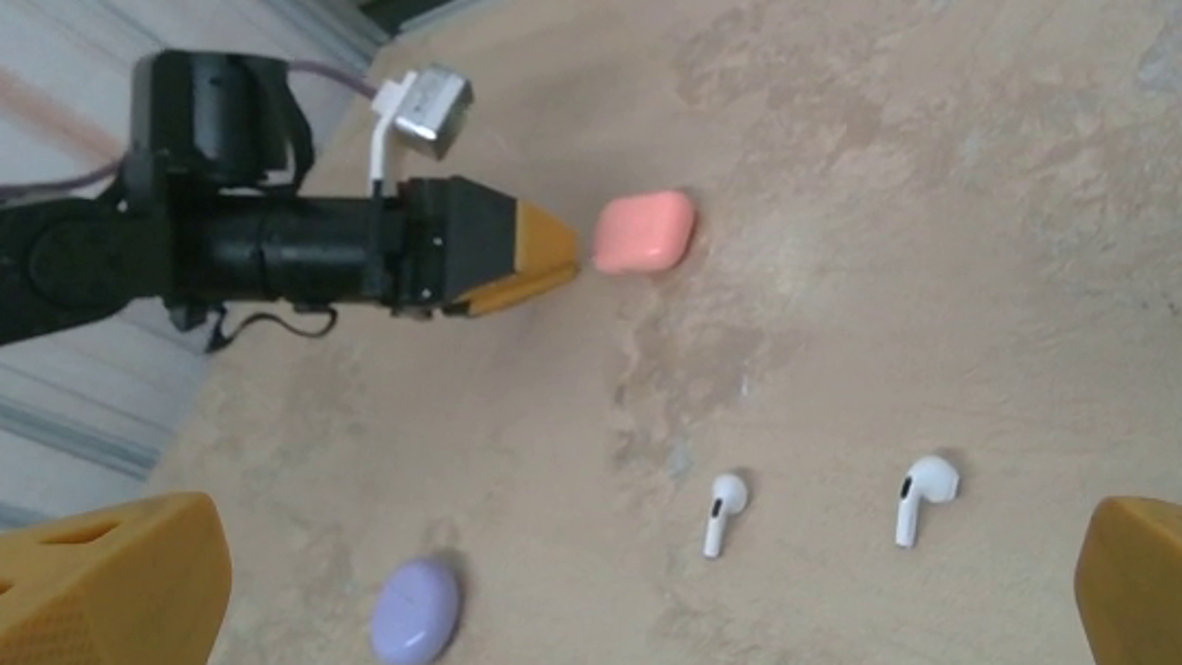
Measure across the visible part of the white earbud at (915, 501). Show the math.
Physical size ≈ 2.7 cm
Opposite edges: (897, 522), (949, 464)
Apparent size = √((949 - 897)² + (522 - 464)²) = 78 px
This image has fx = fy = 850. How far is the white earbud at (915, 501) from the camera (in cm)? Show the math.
Distance = focal length × physical size / apparent size = 850 × 2.7 / 78 = 29.4 cm
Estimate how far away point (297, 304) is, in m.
0.42
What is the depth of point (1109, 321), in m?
0.29
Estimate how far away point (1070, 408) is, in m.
0.28
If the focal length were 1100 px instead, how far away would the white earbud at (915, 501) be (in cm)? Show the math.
Distance = focal length × physical size / apparent size = 1100 × 2.7 / 78 = 38.1 cm
